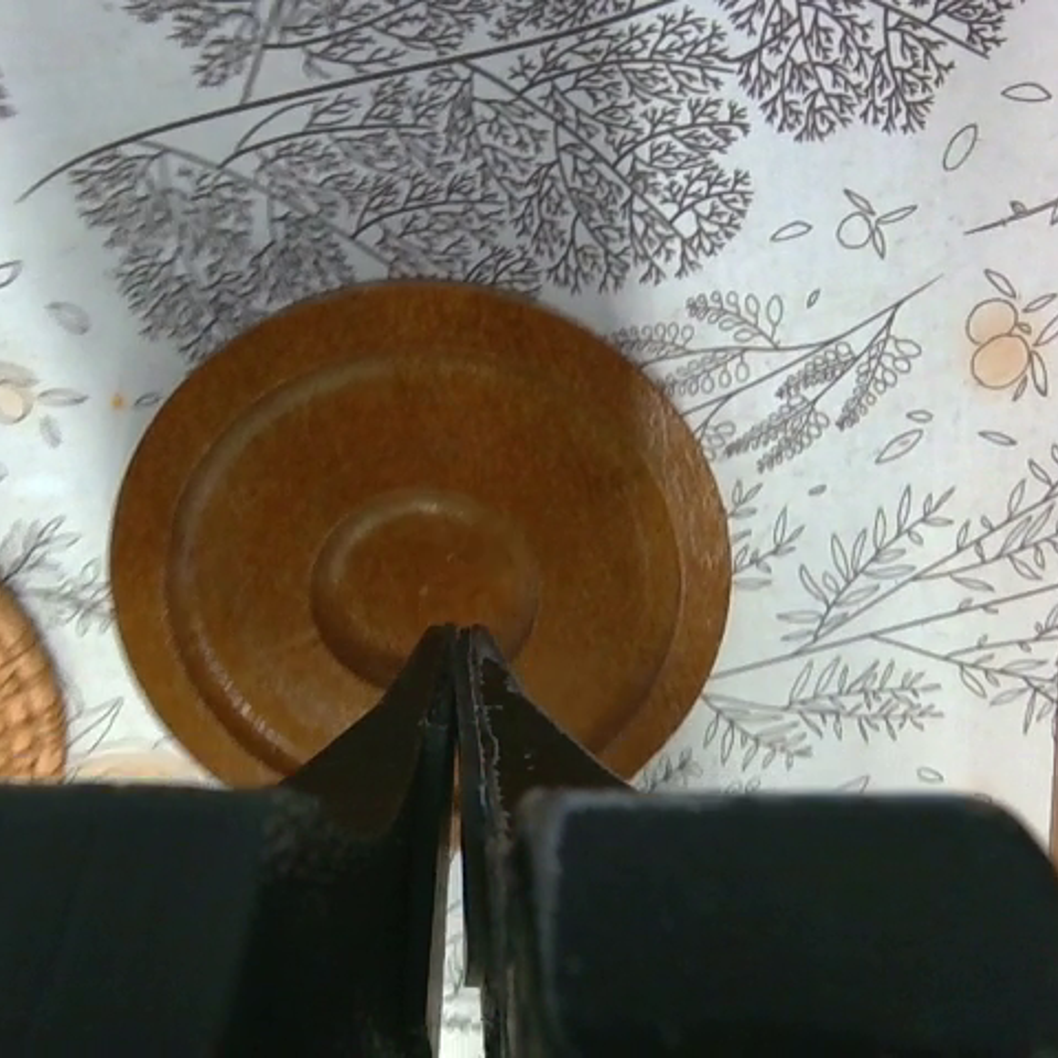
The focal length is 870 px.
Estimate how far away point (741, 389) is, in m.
0.15
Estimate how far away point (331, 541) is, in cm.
15.1
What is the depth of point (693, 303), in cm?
14.7
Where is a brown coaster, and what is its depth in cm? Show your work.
Pixel: (402, 457)
Opposite edges: (114, 538), (724, 523)
Size in the image = √((724 - 114)² + (538 - 523)²) = 610 px
True size ≈ 10.6 cm
Depth = focal length × true size / size in the image = 870 × 10.6 / 610 = 15.1 cm
